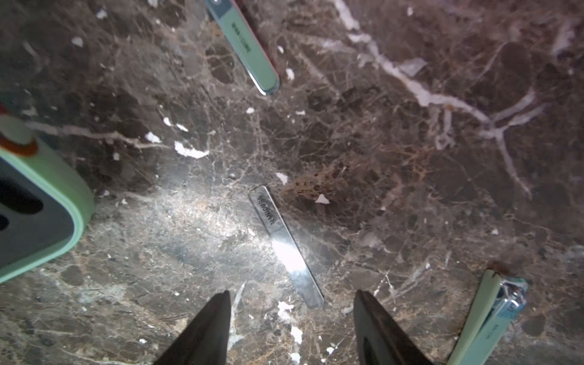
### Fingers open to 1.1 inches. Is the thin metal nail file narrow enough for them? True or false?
true

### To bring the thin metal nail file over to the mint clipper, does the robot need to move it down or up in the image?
up

